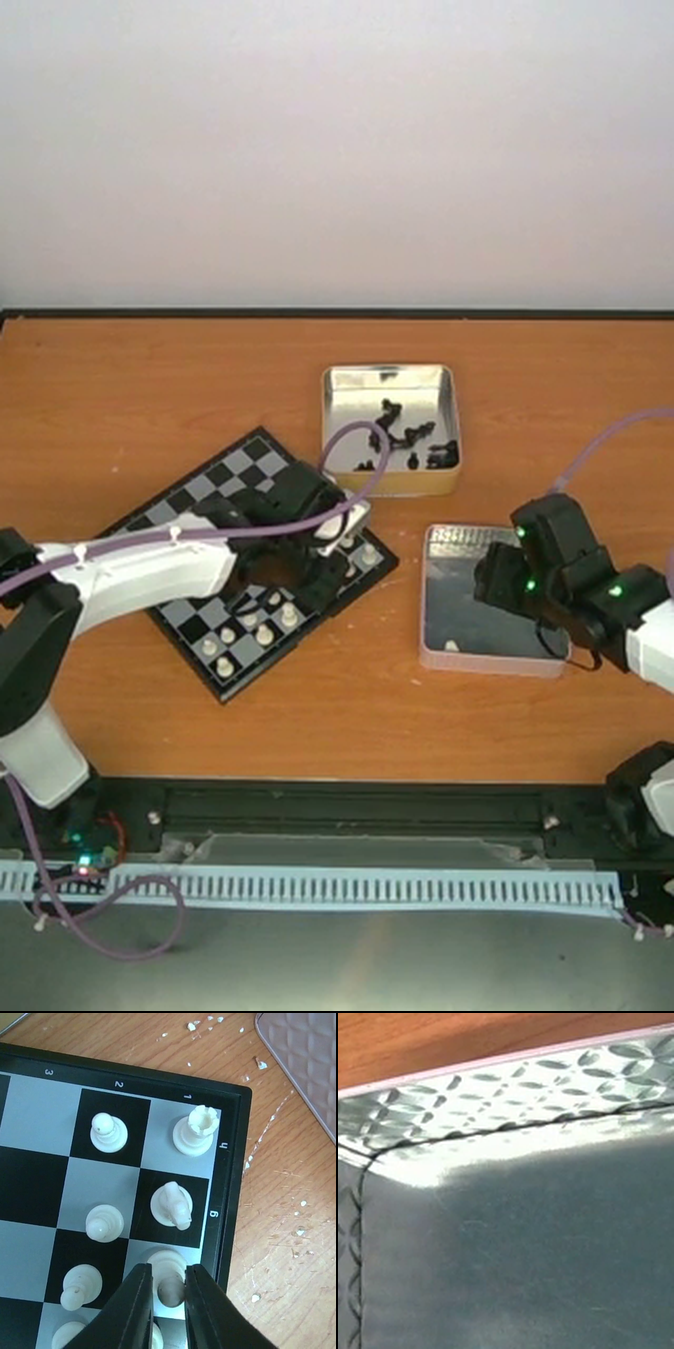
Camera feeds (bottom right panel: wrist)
Q: Say how far pixel [457, 1228] is from pixel [529, 1020]. [inches]
A: Approximately 3 inches.
Q: Pixel [457, 1228] — depth (inches)?
A: Approximately 8 inches.
Q: Compute the depth of pixel [584, 1201] in camera coordinates. [inches]
A: Approximately 7 inches.
Q: From where this photo was taken, how far away is pixel [543, 1209] (inches)?
A: Approximately 7 inches.
Q: Find the real distance, not the image one, between pixel [584, 1201] and pixel [436, 1157]. [inches]
A: Approximately 2 inches.
Q: Depth of pixel [340, 1211] from the viewer (inches)?
A: Approximately 8 inches.
